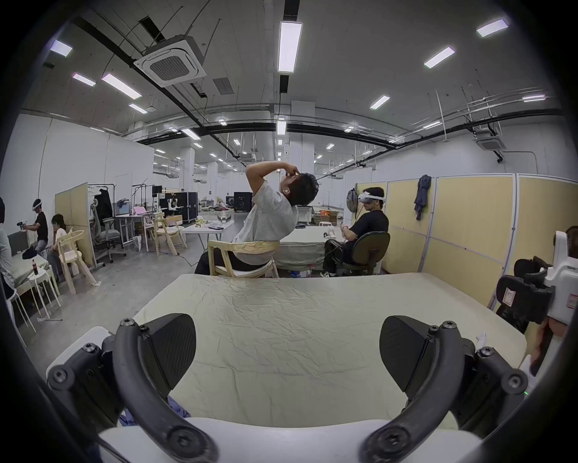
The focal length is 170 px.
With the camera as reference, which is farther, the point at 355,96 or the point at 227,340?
the point at 355,96

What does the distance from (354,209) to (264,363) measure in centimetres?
318.3

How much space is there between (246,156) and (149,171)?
4974 mm

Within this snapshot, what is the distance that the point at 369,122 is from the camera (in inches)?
255.11

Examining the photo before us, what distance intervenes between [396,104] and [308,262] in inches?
287.67

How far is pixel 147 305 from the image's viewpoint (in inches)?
24.72

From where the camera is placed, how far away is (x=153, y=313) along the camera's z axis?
0.592 metres

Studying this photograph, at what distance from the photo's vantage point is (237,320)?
0.671m

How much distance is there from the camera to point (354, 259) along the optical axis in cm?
149.1

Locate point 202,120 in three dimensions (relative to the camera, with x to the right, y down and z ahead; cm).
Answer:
(-359.9, -465.8, 552.9)

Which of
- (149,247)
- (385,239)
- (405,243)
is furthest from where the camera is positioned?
(149,247)

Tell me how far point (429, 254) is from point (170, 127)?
904.4cm

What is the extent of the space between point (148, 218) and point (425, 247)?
15.288 feet

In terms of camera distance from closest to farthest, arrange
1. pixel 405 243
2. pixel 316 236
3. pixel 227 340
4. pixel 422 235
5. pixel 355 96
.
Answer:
1. pixel 227 340
2. pixel 422 235
3. pixel 405 243
4. pixel 316 236
5. pixel 355 96

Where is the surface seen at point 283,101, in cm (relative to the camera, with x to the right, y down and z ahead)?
(-23.4, -555.0, 587.7)

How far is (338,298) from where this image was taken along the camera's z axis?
882mm

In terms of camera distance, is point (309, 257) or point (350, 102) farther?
point (350, 102)

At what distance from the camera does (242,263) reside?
1250mm

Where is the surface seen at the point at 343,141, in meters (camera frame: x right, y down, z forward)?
(2.726, -4.570, 7.610)

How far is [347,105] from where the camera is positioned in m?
5.739

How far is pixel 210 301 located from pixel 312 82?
6840mm

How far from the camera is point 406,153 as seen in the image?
22.725ft
